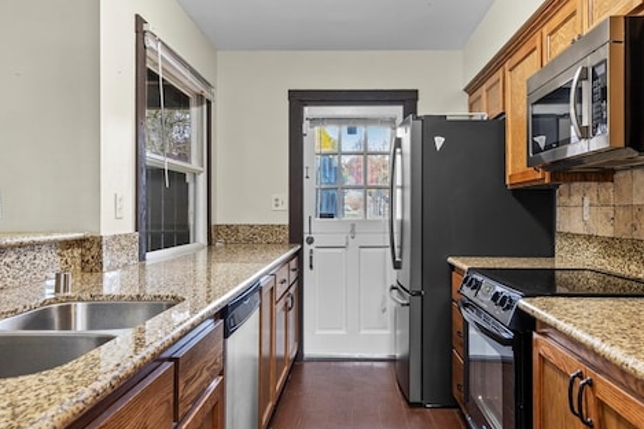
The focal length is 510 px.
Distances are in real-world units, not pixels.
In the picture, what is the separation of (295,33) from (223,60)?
744mm

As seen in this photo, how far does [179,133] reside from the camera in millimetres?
3376

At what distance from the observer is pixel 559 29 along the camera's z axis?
2.21 meters

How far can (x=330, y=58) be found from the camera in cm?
400

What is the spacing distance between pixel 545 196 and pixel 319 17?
70.6 inches

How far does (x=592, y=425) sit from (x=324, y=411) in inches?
75.9

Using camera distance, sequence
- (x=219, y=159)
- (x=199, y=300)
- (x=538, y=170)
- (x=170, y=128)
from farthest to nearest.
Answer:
(x=219, y=159) → (x=170, y=128) → (x=538, y=170) → (x=199, y=300)

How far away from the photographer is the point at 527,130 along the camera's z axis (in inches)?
91.7

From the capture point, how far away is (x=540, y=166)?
7.33 ft

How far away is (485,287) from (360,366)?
1921 mm

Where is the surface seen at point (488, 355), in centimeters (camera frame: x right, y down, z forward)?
(69, 59, 211)

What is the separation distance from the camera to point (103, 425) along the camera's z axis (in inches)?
34.8

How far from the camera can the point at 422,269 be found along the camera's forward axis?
294 centimetres

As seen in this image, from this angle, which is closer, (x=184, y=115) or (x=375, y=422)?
(x=375, y=422)

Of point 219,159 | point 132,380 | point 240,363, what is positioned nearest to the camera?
point 132,380

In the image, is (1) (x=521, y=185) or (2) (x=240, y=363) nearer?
(2) (x=240, y=363)

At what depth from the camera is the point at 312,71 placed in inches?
158

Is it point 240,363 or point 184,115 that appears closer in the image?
point 240,363

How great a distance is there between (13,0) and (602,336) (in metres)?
2.44

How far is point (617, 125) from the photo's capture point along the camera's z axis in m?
1.56

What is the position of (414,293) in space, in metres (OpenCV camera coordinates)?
(0.53, 0.46, 2.95)

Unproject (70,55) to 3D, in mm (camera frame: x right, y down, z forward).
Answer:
(-1027, -653, 2108)

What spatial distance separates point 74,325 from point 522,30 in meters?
2.41
